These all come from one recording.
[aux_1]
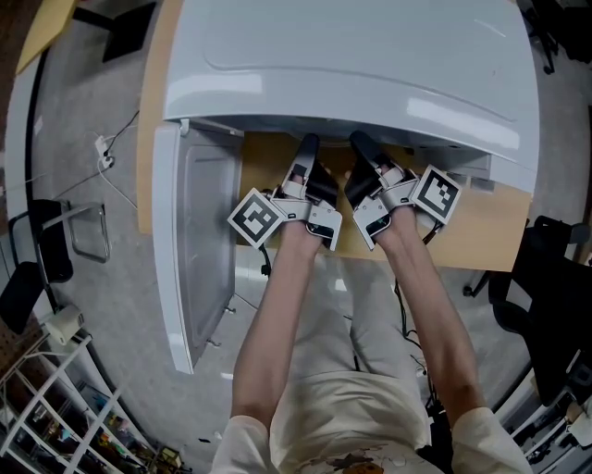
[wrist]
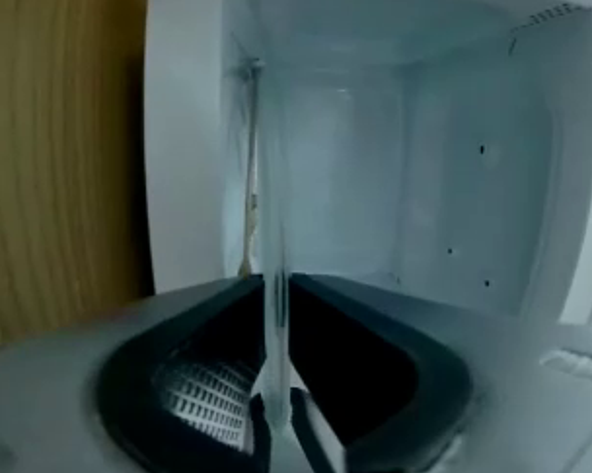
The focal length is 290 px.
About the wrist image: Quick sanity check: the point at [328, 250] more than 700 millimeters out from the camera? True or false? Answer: false
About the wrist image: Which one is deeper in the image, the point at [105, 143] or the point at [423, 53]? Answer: the point at [423, 53]
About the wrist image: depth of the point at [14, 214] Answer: 65 millimeters
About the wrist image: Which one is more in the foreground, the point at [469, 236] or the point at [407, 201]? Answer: the point at [469, 236]
